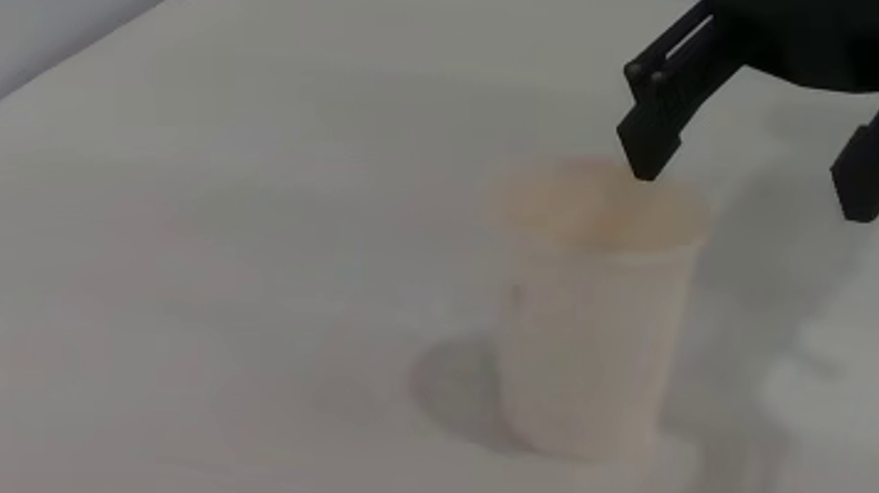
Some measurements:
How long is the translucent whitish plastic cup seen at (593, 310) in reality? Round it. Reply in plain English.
My estimate is 10 cm.
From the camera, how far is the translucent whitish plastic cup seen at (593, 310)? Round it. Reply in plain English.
I'd say 46 cm.
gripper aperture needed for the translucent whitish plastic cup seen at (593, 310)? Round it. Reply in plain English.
It's about 6 cm across.
